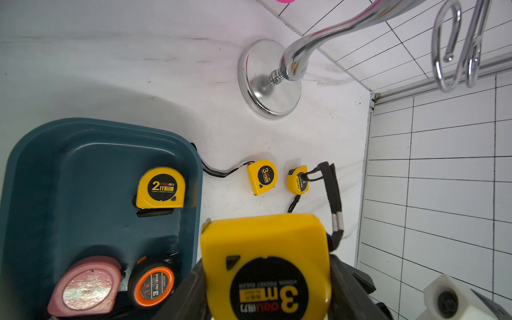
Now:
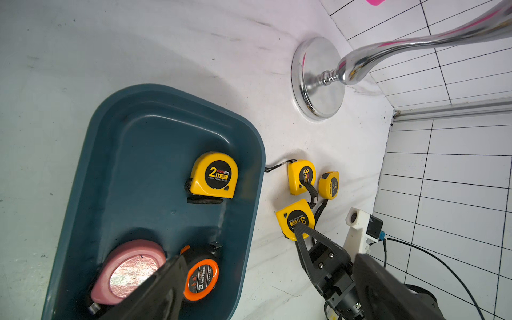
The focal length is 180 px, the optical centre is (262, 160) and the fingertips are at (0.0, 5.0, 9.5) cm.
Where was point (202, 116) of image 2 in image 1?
[143, 136]
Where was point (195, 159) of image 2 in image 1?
[141, 176]
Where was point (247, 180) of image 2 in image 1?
[194, 189]
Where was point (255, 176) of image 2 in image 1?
[197, 184]
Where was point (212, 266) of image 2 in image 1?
[166, 273]
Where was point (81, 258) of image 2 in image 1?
[36, 277]
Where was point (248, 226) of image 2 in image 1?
[193, 232]
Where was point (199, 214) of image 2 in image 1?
[154, 225]
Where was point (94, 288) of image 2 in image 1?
[49, 303]
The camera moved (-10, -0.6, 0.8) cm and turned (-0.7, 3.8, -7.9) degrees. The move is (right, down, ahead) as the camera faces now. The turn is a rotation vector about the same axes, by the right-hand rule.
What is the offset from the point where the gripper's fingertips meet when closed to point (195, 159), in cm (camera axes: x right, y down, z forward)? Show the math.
In image 1: (141, 176)
Lens distortion: small
Without the rotation = (141, 176) rotated by (0.7, -3.8, 7.9) degrees = (122, 156)
Disparity in x = 122 - 195 = -73 px
Pixels from centre = 122 - 262 = -140 px
Depth = (focal length × move right - pixels from centre × move ahead) / disparity = (180 × (-10) - (-140) × 0.8) / (-73) = (-1800 - (-112)) / (-73) = -1688 / (-73) = 23.1 cm
Right of the camera = (x - centre x) × depth / focal length = (195 - 262) × 23.1 / 180 = -8.6 cm
Down from the camera = (y - centre y) × depth / focal length = (159 - 160) × 23.1 / 180 = -0.1 cm
Offset = (right, down, depth) - fingertips = (-8.6, -0.1, 23.1) - (0.0, 5.0, 9.5) = (-8.6, -5.1, 13.6) cm
Between the fingers? no
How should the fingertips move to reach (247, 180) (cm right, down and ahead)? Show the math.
In image 1: (194, 189)
Lens distortion: small
Without the rotation = (194, 189) rotated by (0.7, -3.8, 7.9) degrees = (177, 177)
Disparity in x = 177 - 247 = -70 px
Pixels from centre = 177 - 262 = -85 px
Depth = (focal length × move right - pixels from centre × move ahead) / disparity = (180 × (-10) - (-85) × 0.8) / (-70) = (-1800 - (-68)) / (-70) = -1732 / (-70) = 24.7 cm
Right of the camera = (x - centre x) × depth / focal length = (247 - 262) × 24.7 / 180 = -2.1 cm
Down from the camera = (y - centre y) × depth / focal length = (180 - 160) × 24.7 / 180 = 2.7 cm
Offset = (right, down, depth) - fingertips = (-2.1, 2.7, 24.7) - (0.0, 5.0, 9.5) = (-2.1, -2.3, 15.2) cm
Between the fingers? no
